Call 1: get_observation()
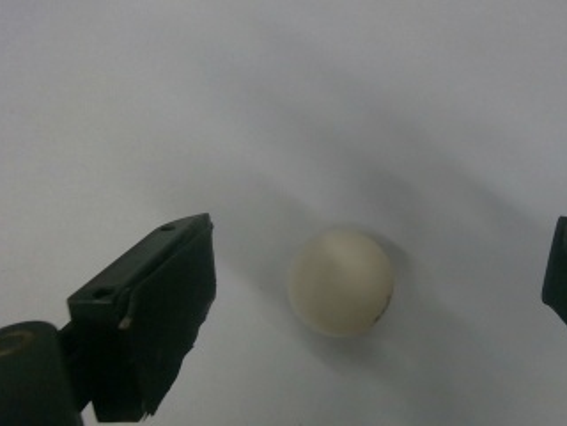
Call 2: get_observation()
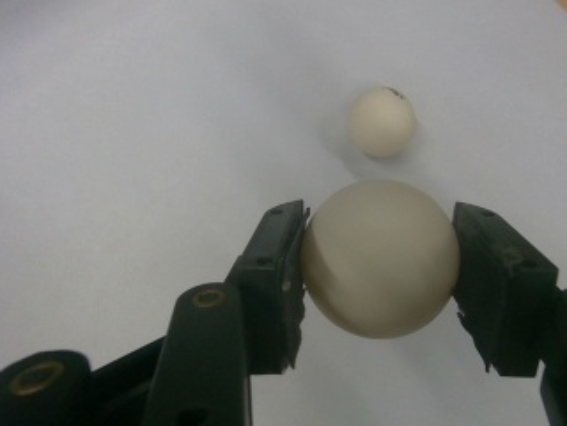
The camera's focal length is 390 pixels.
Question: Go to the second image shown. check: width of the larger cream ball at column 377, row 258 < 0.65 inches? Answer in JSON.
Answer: {"estimate": false}

